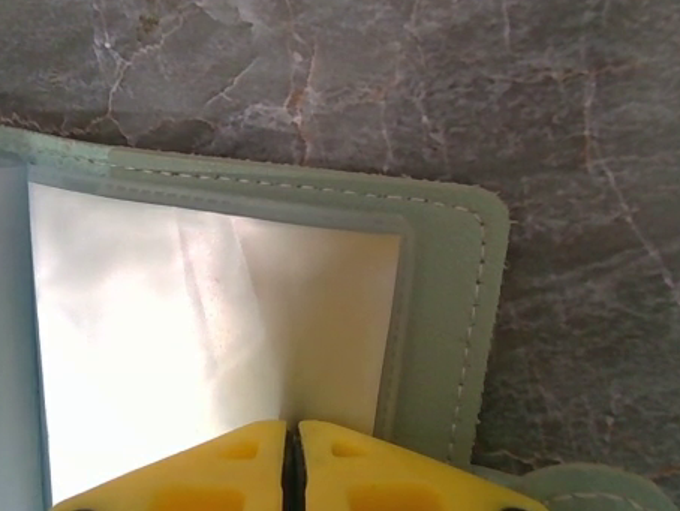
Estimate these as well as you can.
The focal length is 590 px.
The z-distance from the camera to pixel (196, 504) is 7.1 cm.
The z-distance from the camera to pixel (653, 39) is 7.2 cm.
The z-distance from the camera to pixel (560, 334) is 8.4 cm.
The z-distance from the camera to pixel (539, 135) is 7.8 cm.
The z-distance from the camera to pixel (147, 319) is 9.4 cm.
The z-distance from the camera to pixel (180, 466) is 7.3 cm.
